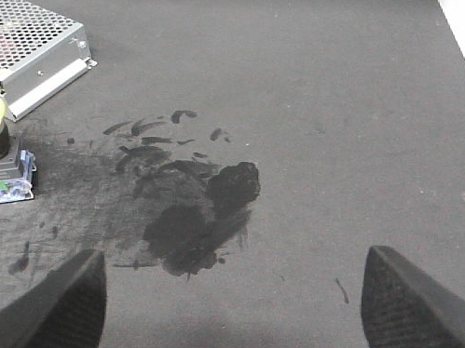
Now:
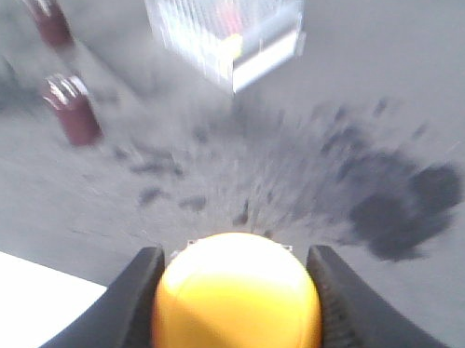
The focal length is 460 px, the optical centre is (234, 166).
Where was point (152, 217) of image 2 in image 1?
out of view
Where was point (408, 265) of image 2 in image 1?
[205, 275]
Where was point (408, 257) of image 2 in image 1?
[206, 265]
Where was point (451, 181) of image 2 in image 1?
[247, 179]
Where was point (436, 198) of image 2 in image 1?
[232, 198]
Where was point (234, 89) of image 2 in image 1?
[14, 118]
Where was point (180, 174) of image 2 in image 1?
out of view
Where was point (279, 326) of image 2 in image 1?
out of view
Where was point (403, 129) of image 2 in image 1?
[200, 135]
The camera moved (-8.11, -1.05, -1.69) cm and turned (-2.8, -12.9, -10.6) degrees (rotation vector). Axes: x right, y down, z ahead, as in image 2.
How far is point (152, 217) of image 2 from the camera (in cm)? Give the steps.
In image 1: out of view, so can't triangulate
Depth: about 34.6 cm
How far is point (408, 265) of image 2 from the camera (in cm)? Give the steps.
In image 1: (205, 275)
Lens distortion: small
With the camera's turn undone = (205, 275) rotated by (2.8, 12.9, 10.6) degrees = (291, 255)
Disparity in x = 291 - 408 = -117 px
Pixels from centre = 291 - 234 = 57 px
Depth = (focal length * move right - pixels from centre * move ahead) / disparity = (460 * (-8.11) - 57 * (-1.69)) / (-117) = (-3730.6 - (-96.33)) / (-117) = -3634.27 / (-117) = 31.1 cm
